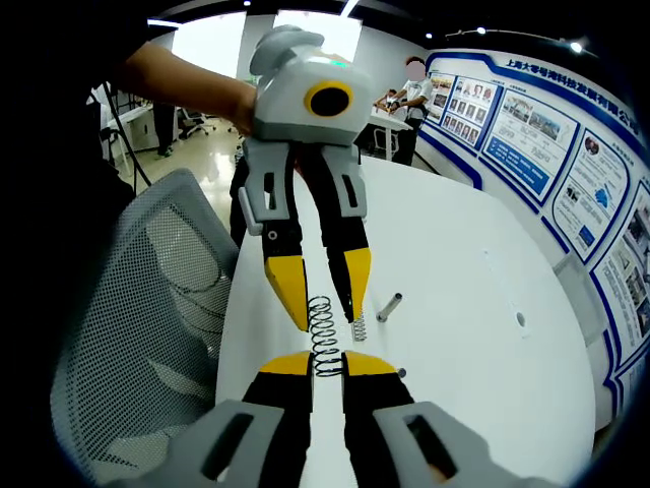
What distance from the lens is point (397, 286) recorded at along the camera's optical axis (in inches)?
13.57

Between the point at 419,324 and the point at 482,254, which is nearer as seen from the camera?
the point at 419,324

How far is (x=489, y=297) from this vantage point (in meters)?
0.366

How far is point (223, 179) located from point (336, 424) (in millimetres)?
2252

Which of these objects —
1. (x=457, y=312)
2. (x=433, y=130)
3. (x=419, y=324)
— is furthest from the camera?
(x=433, y=130)

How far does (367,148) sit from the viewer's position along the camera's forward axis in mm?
2483

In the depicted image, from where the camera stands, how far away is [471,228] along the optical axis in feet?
1.829

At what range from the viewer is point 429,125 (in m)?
3.299

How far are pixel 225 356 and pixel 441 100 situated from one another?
443.4cm

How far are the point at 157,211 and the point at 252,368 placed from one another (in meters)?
0.218

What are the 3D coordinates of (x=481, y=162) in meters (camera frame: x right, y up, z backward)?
(2.049, 1.198, -2.149)

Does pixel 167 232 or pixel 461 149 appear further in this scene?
pixel 461 149

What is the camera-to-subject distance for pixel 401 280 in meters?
0.356

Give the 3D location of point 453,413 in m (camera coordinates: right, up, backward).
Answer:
(0.175, -0.227, -0.197)

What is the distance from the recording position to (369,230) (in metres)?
0.434

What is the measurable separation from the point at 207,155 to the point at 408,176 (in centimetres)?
265.1

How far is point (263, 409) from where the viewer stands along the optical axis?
0.051m
